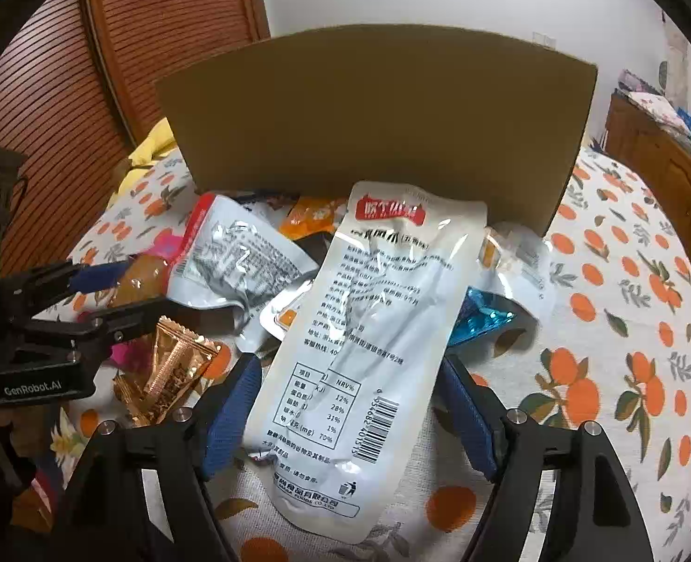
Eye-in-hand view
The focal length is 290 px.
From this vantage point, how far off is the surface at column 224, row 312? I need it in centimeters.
About 16 centimeters.

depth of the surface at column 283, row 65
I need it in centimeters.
About 13 centimeters.

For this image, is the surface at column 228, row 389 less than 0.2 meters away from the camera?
Yep.

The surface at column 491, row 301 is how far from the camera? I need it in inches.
About 5 inches.

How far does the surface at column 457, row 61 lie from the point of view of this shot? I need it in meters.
About 0.10 meters.

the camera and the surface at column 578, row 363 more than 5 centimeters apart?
Yep.

